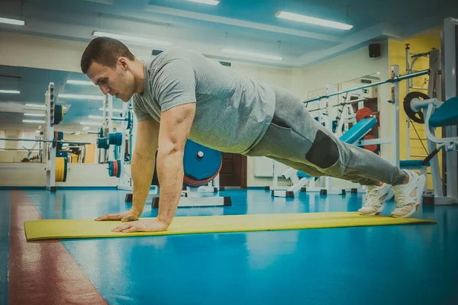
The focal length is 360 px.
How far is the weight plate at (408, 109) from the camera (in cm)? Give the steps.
Edges: (420, 92), (413, 121)
Real span ≈ 33.3 cm
Apparent span = √((420 − 413)² + (121 − 92)²) = 30 px
Distance = focal length × real span ÷ apparent span = 360 × 33.3 ÷ 30 = 399.6 cm
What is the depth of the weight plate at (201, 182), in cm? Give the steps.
Edges: (183, 181), (219, 172)
Real span ≈ 32.2 cm
Apparent span = √((219 − 183)² + (181 − 172)²) = 37 px
Distance = focal length × real span ÷ apparent span = 360 × 32.2 ÷ 37 = 313.3 cm
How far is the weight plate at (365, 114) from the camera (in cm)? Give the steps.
Edges: (355, 116), (372, 111)
Real span ≈ 29.5 cm
Apparent span = √((372 − 355)² + (116 − 111)²) = 18 px
Distance = focal length × real span ÷ apparent span = 360 × 29.5 ÷ 18 = 590.0 cm
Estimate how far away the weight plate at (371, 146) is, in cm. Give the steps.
Edges: (370, 134), (371, 151)
Real span ≈ 26.7 cm
Apparent span = √((371 − 370)² + (151 − 134)²) = 17 px
Distance = focal length × real span ÷ apparent span = 360 × 26.7 ÷ 17 = 565.4 cm
